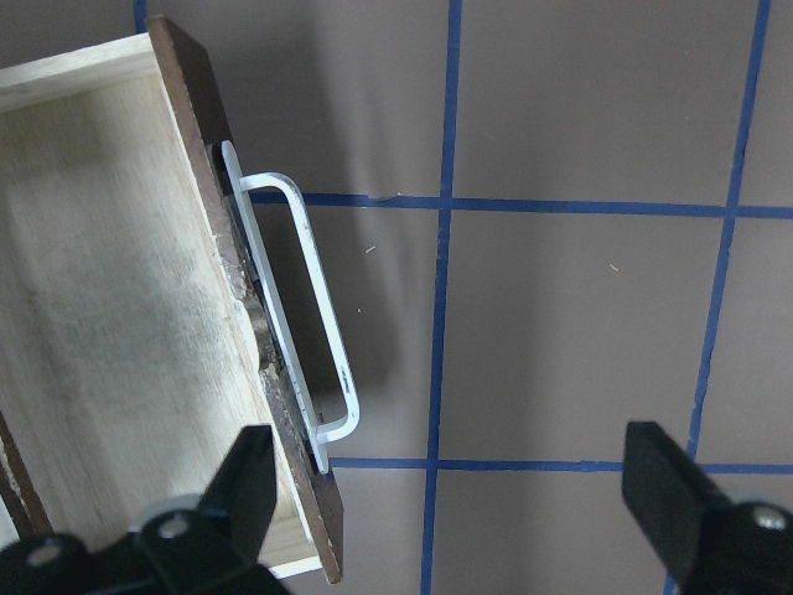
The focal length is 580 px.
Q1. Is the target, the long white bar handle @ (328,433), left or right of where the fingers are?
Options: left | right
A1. left

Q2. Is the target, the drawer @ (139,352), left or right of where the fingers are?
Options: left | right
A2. left

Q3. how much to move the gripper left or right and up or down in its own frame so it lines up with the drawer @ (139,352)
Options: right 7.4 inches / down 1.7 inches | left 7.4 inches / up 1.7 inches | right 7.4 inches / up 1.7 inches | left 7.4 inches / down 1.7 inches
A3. left 7.4 inches / down 1.7 inches

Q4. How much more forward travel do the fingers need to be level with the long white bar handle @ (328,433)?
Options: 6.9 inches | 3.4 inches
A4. 6.9 inches

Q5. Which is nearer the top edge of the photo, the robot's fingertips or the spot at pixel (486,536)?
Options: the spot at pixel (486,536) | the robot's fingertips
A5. the robot's fingertips

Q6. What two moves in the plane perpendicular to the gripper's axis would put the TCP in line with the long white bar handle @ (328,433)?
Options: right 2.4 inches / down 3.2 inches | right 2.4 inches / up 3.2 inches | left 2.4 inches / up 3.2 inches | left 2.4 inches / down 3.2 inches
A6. left 2.4 inches / down 3.2 inches

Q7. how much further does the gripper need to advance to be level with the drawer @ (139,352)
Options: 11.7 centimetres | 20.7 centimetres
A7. 20.7 centimetres

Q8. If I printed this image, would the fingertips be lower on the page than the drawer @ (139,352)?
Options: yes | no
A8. yes

